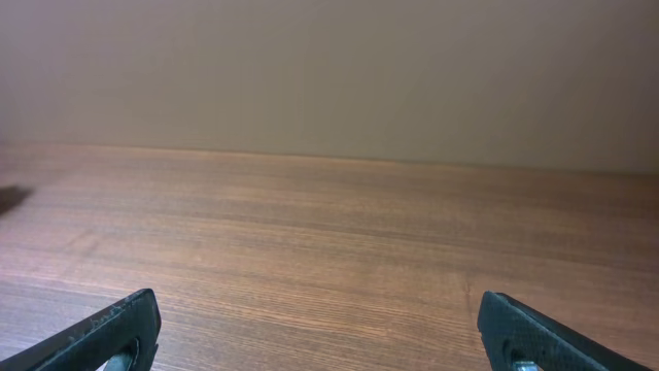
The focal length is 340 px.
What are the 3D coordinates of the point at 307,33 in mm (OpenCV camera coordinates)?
(-31, -241, 532)

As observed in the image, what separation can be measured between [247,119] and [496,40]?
0.431 meters

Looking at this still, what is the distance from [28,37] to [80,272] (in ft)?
1.746

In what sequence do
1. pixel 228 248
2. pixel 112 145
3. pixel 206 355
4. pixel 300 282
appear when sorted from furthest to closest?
pixel 112 145 > pixel 228 248 > pixel 300 282 > pixel 206 355

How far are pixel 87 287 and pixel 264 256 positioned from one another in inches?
7.42

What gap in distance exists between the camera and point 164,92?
629mm

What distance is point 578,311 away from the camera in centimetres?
31.1

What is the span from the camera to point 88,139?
0.719 m

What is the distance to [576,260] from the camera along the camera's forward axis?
37.1 cm

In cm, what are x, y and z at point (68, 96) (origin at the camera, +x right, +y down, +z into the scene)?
(-52.4, -17.9, 67.2)

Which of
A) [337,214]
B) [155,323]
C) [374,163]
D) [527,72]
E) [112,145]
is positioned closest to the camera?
[155,323]

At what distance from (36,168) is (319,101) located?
551 mm

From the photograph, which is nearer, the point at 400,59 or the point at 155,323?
the point at 155,323

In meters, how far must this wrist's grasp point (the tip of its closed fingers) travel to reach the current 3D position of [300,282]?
0.268

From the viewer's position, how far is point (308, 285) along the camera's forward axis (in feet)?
1.145

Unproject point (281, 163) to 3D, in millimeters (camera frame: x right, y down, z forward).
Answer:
(-82, -39, 616)

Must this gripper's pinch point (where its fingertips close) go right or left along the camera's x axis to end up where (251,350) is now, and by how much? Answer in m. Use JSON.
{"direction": "left", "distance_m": 0.064}

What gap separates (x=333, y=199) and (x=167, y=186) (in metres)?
0.278

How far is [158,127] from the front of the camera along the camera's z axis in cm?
67.0

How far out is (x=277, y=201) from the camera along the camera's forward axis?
498 mm

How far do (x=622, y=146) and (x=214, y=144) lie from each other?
71.1 centimetres

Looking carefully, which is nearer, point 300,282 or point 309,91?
point 300,282

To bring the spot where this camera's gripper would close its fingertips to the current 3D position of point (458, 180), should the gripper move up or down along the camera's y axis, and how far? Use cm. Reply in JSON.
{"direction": "up", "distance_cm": 4.1}

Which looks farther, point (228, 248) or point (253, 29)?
point (253, 29)

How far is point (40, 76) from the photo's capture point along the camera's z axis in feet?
2.169

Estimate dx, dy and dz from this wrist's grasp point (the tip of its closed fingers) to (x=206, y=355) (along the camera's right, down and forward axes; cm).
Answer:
(-10.2, 11.0, 18.7)

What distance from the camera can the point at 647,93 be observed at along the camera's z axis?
48.8cm
